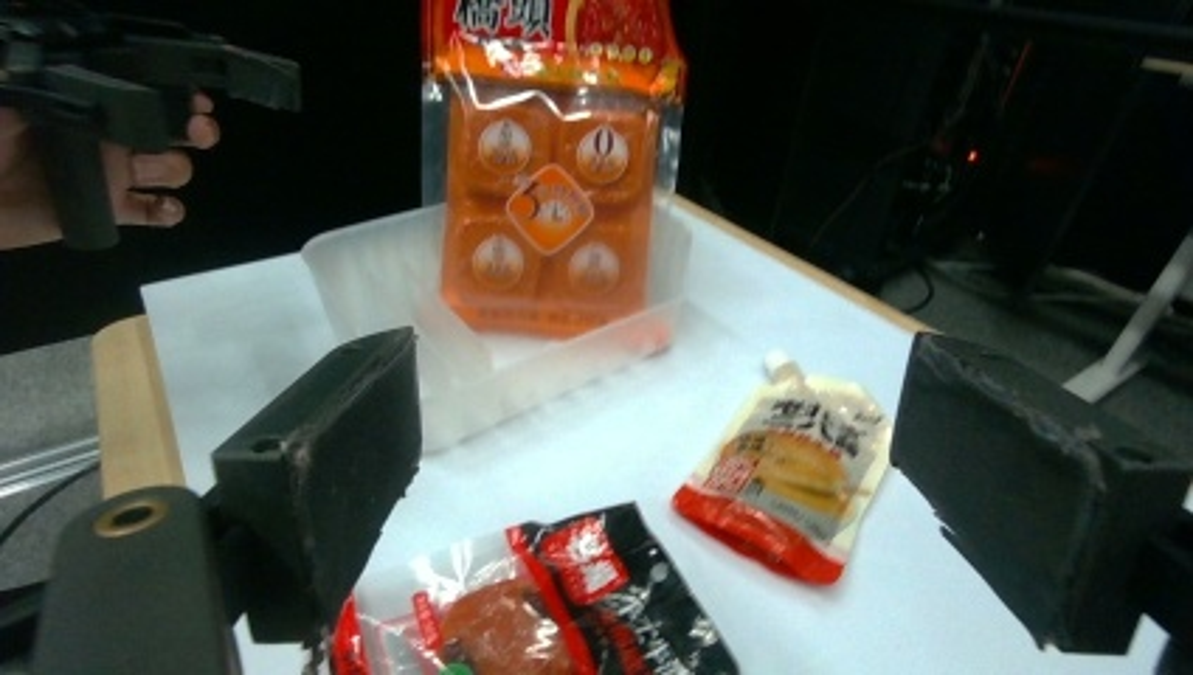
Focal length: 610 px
distance from camera to the small spouted pouch near (786, 465) in centimeters? No need to be exact. Digits only.
35
Quick check: width of the small spouted pouch near (786, 465) in centimeters? No need to be exact. Digits only.
9
At what distance from the camera does the red-and-black packet near (544, 603) appear in centimeters? No need to be exact. Digits only.
27
Report the depth value at the large orange snack bag near (552, 161). Give it in centimeters. No need to be exact. Digits only.
43
